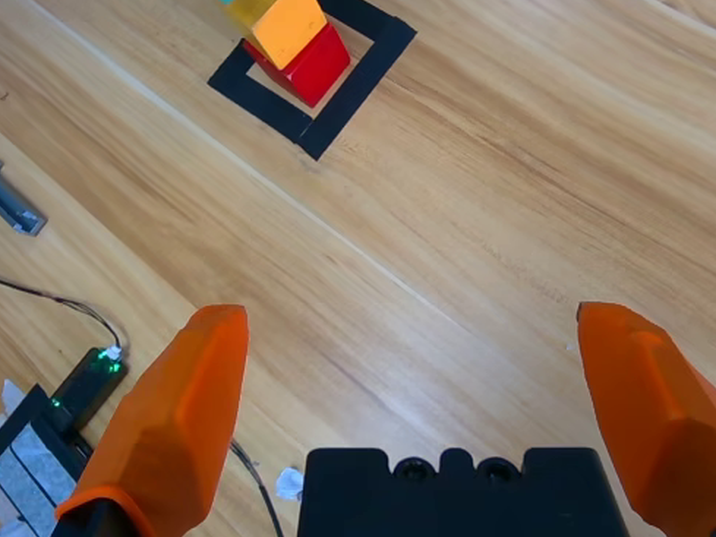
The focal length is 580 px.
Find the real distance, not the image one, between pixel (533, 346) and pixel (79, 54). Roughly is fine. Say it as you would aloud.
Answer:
Thirty-eight centimetres
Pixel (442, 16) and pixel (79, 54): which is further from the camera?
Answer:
Pixel (79, 54)
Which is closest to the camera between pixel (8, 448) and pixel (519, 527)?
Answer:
Pixel (519, 527)
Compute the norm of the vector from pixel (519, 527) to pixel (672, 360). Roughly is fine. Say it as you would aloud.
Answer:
Six centimetres
